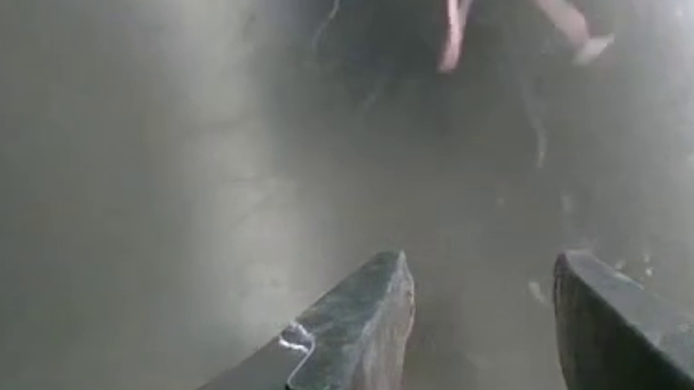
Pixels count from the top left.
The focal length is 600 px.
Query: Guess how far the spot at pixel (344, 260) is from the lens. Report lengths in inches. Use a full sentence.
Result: Looking through the camera, the spot at pixel (344, 260) is about 10.3 in away.
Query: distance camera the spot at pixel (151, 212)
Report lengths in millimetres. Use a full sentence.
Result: From the viewpoint of this photo, the spot at pixel (151, 212) is 268 mm away.
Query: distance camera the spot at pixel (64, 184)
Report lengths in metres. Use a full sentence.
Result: In this image, the depth of the spot at pixel (64, 184) is roughly 0.271 m.
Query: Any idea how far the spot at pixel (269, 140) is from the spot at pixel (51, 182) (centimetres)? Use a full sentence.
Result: The distance separating the spot at pixel (269, 140) and the spot at pixel (51, 182) is roughly 9.1 cm.
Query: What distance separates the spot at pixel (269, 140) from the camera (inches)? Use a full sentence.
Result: The spot at pixel (269, 140) lies at roughly 10.9 in from the camera.
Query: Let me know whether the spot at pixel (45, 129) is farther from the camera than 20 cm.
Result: Yep.
